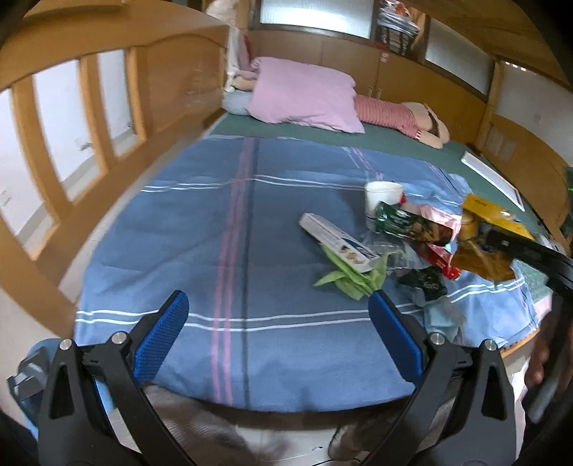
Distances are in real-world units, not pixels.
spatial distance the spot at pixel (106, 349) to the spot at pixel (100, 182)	371 mm
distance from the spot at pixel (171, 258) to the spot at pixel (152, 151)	308 mm
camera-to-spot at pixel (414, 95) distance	1086 mm
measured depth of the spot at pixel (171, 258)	307 mm
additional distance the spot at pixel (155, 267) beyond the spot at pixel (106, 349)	238 mm
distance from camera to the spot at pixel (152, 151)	447 mm
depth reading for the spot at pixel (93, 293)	241 mm
